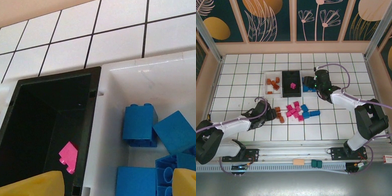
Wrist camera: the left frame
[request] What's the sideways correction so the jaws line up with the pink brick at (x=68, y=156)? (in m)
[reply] left by 0.05 m
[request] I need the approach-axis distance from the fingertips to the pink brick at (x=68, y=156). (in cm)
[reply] 11 cm
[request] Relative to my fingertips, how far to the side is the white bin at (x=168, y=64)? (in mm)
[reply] right by 49 mm
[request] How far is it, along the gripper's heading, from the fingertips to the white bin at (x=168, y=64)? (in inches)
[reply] 4 in
